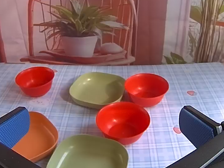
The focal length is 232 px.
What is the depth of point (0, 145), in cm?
7.1
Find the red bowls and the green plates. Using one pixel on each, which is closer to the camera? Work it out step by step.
Red bowls: at (123, 121), depth ≈ 53.6 cm
Green plates: at (97, 90), depth ≈ 66.7 cm
Depths: 53.6 < 66.7
Closer: red bowls
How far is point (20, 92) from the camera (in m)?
0.657
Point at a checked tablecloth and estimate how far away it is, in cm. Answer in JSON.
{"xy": [201, 103], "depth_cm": 59.1}
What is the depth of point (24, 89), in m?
0.611
